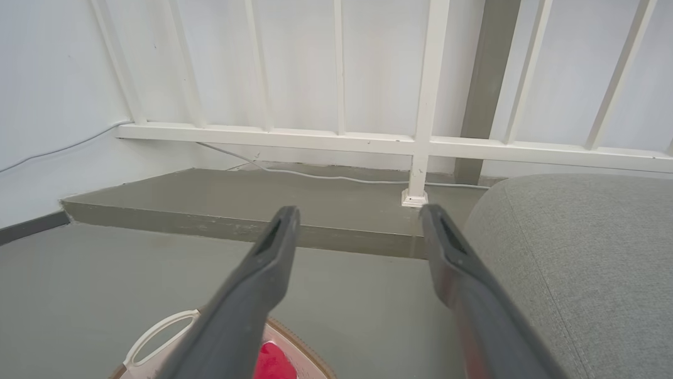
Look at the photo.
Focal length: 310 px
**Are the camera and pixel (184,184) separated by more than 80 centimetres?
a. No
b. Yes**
b. Yes

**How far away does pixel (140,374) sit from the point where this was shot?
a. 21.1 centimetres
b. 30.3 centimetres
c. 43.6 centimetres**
c. 43.6 centimetres

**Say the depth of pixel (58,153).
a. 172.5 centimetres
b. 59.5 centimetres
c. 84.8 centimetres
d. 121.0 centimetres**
c. 84.8 centimetres

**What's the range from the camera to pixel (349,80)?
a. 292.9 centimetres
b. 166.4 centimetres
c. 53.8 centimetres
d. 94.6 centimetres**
d. 94.6 centimetres

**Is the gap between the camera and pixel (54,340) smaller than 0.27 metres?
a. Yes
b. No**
b. No

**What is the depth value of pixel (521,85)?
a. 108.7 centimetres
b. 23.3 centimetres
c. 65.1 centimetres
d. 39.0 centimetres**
c. 65.1 centimetres

